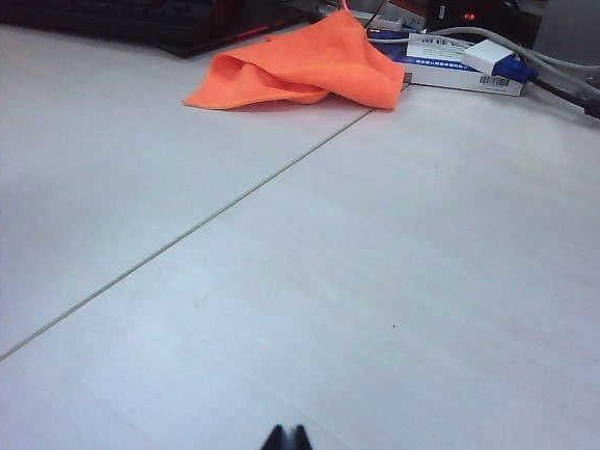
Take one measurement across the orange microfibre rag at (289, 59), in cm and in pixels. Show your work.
Actual size ≈ 19.3 cm
Endpoints: (213, 59), (389, 59)
Apparent size = 389 − 213 = 176 px
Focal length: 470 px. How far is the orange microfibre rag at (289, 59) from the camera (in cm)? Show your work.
Depth = focal length × actual size / apparent size = 470 × 19.3 / 176 = 51.5 cm
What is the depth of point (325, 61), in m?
0.496
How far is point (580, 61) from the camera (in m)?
0.522
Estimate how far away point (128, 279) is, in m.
0.308
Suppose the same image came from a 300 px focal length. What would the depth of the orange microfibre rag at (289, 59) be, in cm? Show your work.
Depth = focal length × actual size / apparent size = 300 × 19.3 / 176 = 32.9 cm
